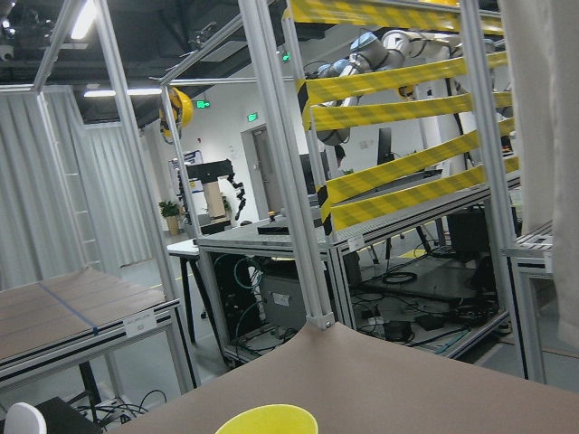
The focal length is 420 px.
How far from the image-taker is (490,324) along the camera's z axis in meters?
2.211

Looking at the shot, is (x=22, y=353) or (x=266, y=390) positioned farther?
(x=22, y=353)

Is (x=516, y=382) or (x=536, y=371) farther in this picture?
(x=536, y=371)

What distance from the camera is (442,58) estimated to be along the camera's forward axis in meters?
2.227

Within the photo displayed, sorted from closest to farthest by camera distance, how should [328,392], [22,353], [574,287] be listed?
[328,392]
[574,287]
[22,353]

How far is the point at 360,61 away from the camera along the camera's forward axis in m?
1.943

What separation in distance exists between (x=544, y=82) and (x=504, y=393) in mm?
933

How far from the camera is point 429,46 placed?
2.166 m

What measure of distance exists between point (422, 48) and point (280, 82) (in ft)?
5.889

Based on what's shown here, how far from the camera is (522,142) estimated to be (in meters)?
1.105

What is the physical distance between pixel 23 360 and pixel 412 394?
2.951ft

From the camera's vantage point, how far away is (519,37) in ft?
3.539

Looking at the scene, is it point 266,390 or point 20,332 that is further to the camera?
point 20,332

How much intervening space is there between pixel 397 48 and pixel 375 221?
0.907m

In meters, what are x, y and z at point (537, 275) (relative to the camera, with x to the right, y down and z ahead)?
(0.579, 0.132, 0.977)

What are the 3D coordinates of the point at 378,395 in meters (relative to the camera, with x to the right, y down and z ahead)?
(0.101, 0.201, 0.476)

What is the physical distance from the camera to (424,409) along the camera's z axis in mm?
434

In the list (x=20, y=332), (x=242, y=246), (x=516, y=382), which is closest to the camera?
(x=516, y=382)

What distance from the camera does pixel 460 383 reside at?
1.528 ft

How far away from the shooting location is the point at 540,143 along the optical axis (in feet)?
3.573

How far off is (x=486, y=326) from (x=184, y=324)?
65.82 inches

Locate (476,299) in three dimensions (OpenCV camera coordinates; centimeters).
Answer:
(110.9, 48.2, 249.2)

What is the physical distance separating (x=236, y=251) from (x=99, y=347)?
112.9 centimetres
